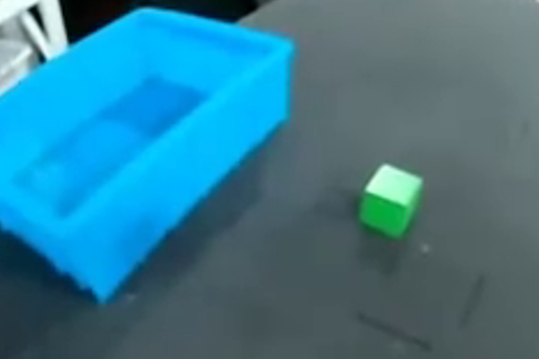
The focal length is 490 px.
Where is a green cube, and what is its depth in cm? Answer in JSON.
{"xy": [392, 194], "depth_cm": 30.5}
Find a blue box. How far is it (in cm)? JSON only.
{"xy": [100, 150], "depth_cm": 35.5}
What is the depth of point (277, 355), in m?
0.26
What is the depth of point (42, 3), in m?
1.11
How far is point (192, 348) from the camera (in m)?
0.26
